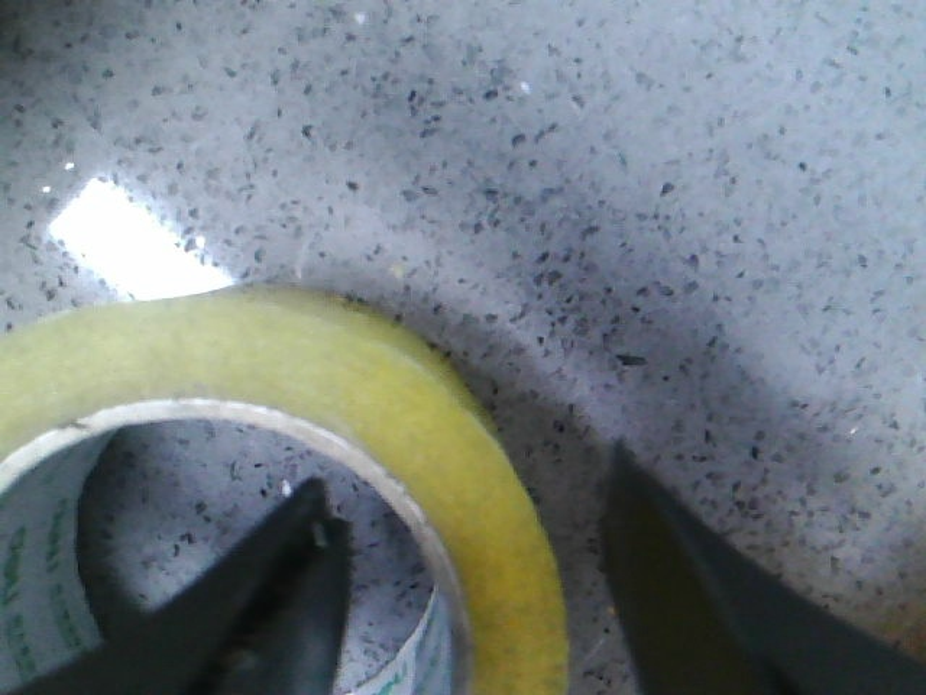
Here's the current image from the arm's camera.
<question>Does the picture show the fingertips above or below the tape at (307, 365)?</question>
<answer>The fingertips appear below the tape at (307, 365) in the picture.</answer>
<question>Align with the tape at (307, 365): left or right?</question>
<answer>Hmm, left.</answer>
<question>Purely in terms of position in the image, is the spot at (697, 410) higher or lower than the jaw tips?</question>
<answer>The spot at (697, 410) is higher in the image.</answer>
